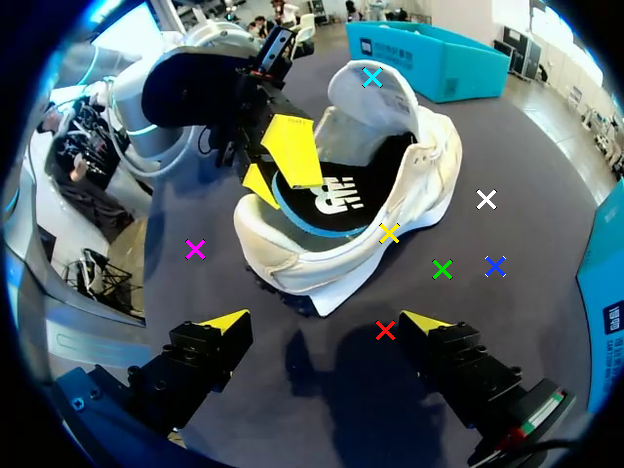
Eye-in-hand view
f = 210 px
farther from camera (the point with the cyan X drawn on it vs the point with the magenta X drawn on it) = The point with the magenta X drawn on it.
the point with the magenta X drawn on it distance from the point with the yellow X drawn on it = 261 mm.
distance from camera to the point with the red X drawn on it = 173 mm.
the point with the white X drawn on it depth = 205 mm.
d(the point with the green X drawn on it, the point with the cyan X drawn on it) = 183 mm.
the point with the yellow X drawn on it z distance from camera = 135 mm.
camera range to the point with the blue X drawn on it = 171 mm.
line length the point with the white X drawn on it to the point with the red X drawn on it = 208 mm.
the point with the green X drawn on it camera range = 185 mm.
